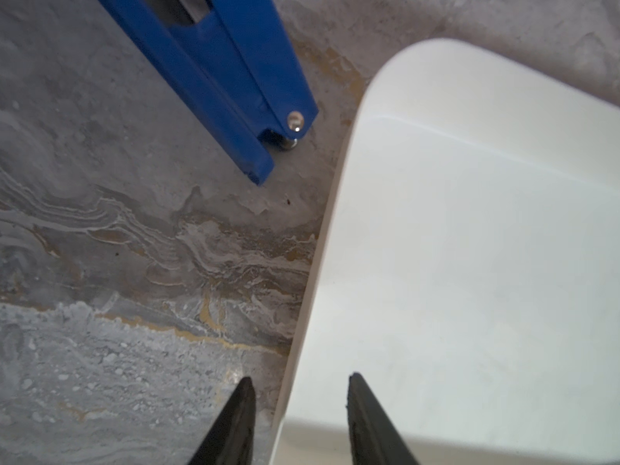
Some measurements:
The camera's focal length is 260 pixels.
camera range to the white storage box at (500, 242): 135 mm
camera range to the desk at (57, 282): 107 mm
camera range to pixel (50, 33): 94 mm
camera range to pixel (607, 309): 149 mm
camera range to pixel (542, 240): 138 mm
